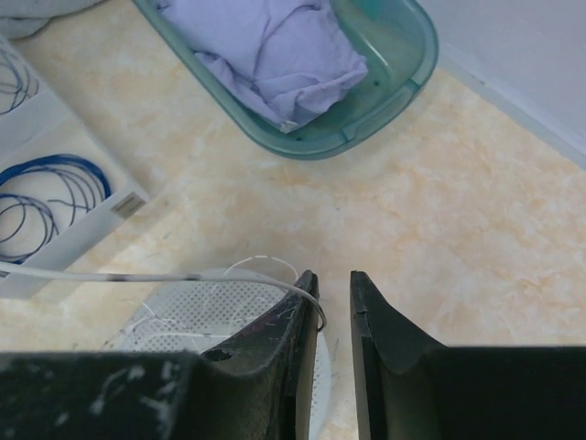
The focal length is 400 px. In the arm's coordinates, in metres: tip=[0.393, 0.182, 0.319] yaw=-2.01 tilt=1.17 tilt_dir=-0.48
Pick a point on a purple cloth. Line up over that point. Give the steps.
Purple cloth: at (272, 45)
Going straight down, the gripper lands at: (311, 321)
Gap right in the image ≈ -0.054 m
Gap up in the image ≈ 0.286 m
Image right, in the arm's axes = (cos(yaw), sin(yaw)) = (cos(-2.01), sin(-2.01)) = (-0.425, -0.905)
Image up, in the arm's axes = (-sin(yaw), cos(yaw)) = (0.905, -0.425)
Move = gap right × image right + gap up × image up = -0.054 × (-0.425, -0.905) + 0.286 × (0.905, -0.425) = (0.282, -0.073) m
Goal = tip + move = (0.393, 0.182) + (0.282, -0.073) = (0.675, 0.109) m
Distance to move = √(0.282² + (-0.073)²) = 0.291 m
Lined up to begin with (within 0.02 m)? 0.291 ≥ 0.02, so no
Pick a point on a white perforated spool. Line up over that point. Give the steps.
White perforated spool: at (193, 307)
Going straight down, the gripper lands at: (311, 321)
Gap right in the image ≈ -0.111 m
Gap up in the image ≈ 0.008 m
Image right, in the arm's axes = (cos(yaw), sin(yaw)) = (cos(-2.01), sin(-2.01)) = (-0.425, -0.905)
Image up, in the arm's axes = (-sin(yaw), cos(yaw)) = (0.905, -0.425)
Move = gap right × image right + gap up × image up = -0.111 × (-0.425, -0.905) + 0.008 × (0.905, -0.425) = (0.054, 0.097) m
Goal = tip + move = (0.393, 0.182) + (0.054, 0.097) = (0.447, 0.279) m
Distance to move = √(0.054² + 0.097²) = 0.111 m
Lined up to begin with (within 0.02 m)? 0.111 ≥ 0.02, so no
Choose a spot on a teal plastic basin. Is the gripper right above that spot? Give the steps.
Teal plastic basin: at (387, 27)
Going straight down, the gripper lands at: (311, 321)
Gap right in the image ≈ 0.083 m
Gap up in the image ≈ 0.353 m
Image right, in the arm's axes = (cos(yaw), sin(yaw)) = (cos(-2.01), sin(-2.01)) = (-0.425, -0.905)
Image up, in the arm's axes = (-sin(yaw), cos(yaw)) = (0.905, -0.425)
Move = gap right × image right + gap up × image up = 0.083 × (-0.425, -0.905) + 0.353 × (0.905, -0.425) = (0.284, -0.225) m
Goal = tip + move = (0.393, 0.182) + (0.284, -0.225) = (0.677, -0.043) m
Distance to move = √(0.284² + (-0.225)²) = 0.362 m
Lined up (within 0.02 m)? 0.362 ≥ 0.02, so no
